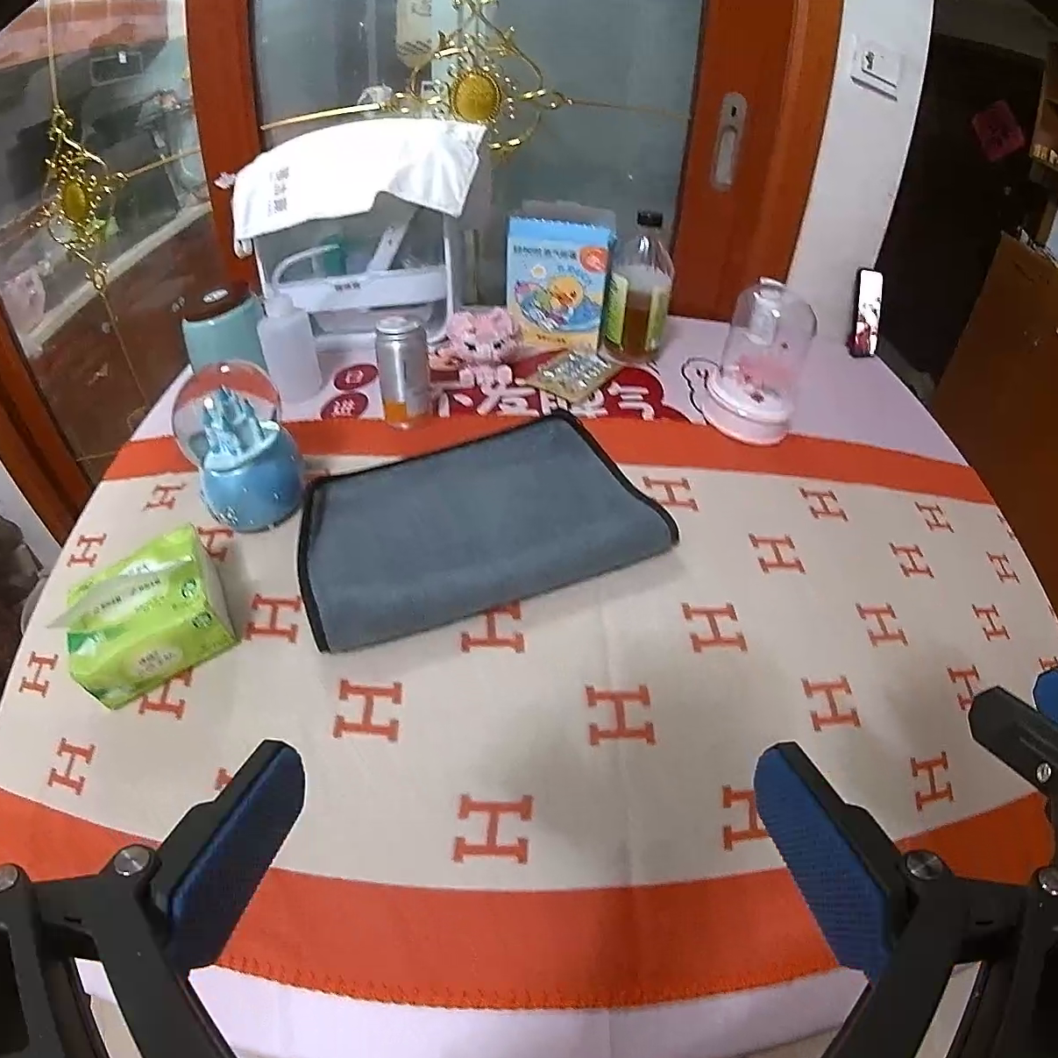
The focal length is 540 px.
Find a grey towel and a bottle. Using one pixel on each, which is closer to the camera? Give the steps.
Grey towel: at (422, 543), depth ≈ 43.4 cm
Bottle: at (641, 274), depth ≈ 53.8 cm
Depths: 43.4 < 53.8
Answer: grey towel
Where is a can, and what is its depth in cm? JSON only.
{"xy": [402, 342], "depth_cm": 46.4}
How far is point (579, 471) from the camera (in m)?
0.484
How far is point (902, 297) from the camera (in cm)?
222.6
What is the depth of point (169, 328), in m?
1.248
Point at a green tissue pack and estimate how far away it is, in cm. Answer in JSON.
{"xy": [154, 614], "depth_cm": 32.5}
